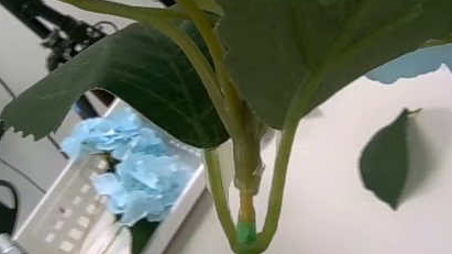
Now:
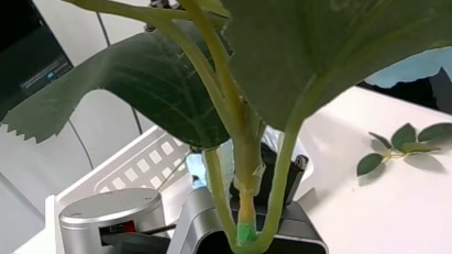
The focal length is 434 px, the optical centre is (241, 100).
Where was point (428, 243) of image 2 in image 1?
[314, 183]
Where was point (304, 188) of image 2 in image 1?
hidden
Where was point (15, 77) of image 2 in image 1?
out of view
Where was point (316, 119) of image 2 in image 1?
hidden
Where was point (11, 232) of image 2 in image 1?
out of view
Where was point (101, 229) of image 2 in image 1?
out of view
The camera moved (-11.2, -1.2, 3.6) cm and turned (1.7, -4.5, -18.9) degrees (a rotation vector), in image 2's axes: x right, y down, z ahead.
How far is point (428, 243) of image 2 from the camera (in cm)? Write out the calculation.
In image 1: (314, 183)
Lens distortion: small
Corrected for the turn = (314, 183) rotated by (-1.7, 4.5, 18.9) degrees = (316, 223)
Parallax in x = 316 - 428 = -112 px
Pixels from centre = 316 - 241 = 75 px
Depth = (focal length × move right - pixels from centre × move ahead) / parallax = (434 × (-11.2) - 75 × 3.6) / (-112) = (-4860.8 - 270) / (-112) = -5130.8 / (-112) = 45.8 cm
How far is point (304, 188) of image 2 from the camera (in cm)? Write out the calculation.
In image 1: hidden, so can't triangulate
Depth ≈ 57.0 cm
